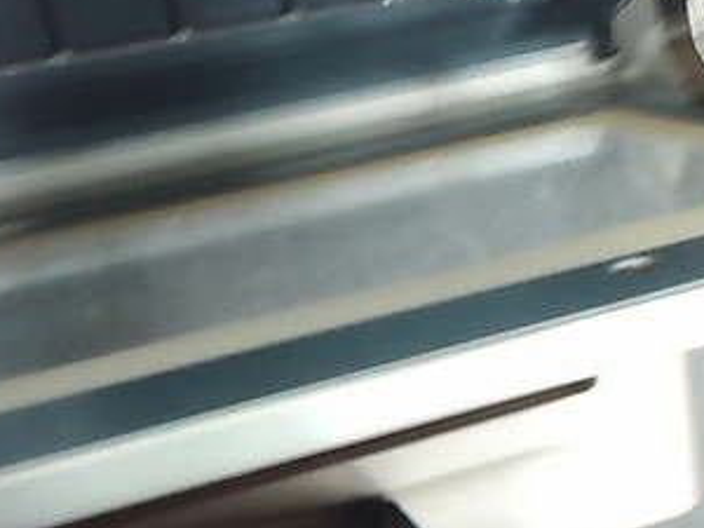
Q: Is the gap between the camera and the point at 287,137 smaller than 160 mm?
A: no
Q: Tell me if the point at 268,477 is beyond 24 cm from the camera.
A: no
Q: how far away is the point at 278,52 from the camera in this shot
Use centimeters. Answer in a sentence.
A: The distance between the lens and the point at 278,52 is 24.8 cm.
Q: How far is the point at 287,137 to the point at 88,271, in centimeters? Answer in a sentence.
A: Going straight from the point at 287,137 to the point at 88,271 covers 5.5 cm.
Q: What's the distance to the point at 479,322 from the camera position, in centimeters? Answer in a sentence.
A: The distance between the lens and the point at 479,322 is 12.5 cm.
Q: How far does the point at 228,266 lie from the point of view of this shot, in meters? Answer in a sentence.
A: Looking through the camera, the point at 228,266 is about 0.214 m away.
